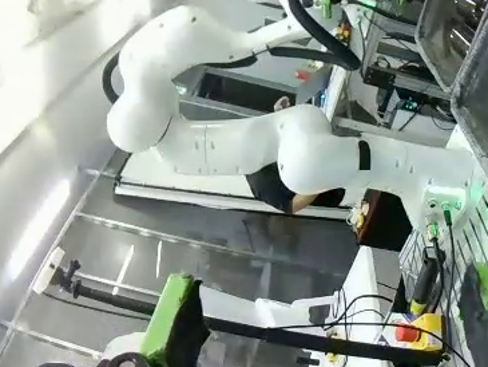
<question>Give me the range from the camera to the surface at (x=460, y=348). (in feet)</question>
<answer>2.6 ft</answer>
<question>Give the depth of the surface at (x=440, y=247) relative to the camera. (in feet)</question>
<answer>3.1 ft</answer>
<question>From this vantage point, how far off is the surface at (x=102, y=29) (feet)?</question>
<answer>11.1 ft</answer>
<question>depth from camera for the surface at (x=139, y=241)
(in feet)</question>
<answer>11.4 ft</answer>
